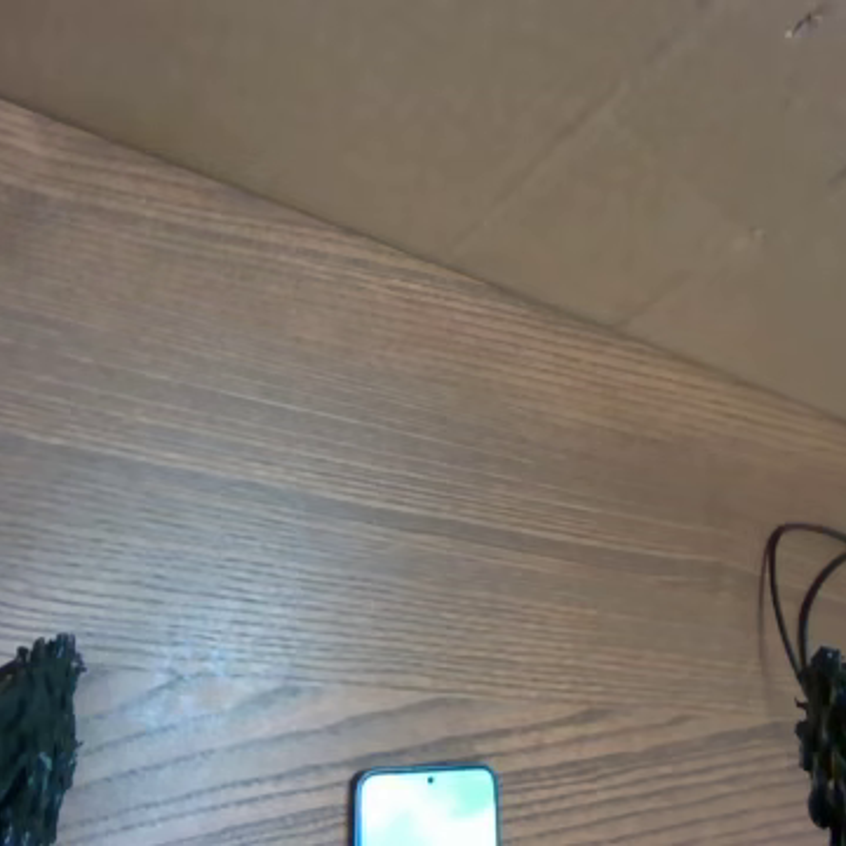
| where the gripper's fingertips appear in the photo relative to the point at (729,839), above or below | above |
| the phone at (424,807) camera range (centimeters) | 35.1 |
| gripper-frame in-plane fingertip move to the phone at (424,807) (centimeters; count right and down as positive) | (-1.1, 24.1) |
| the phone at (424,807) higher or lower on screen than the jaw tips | lower |
